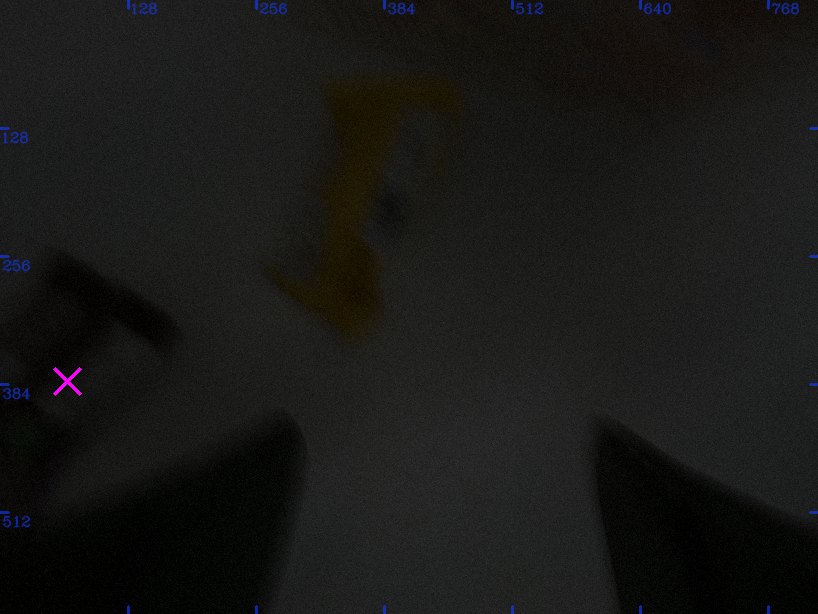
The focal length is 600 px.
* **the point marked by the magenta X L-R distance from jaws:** left 15.1cm
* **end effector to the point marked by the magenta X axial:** 6.0cm
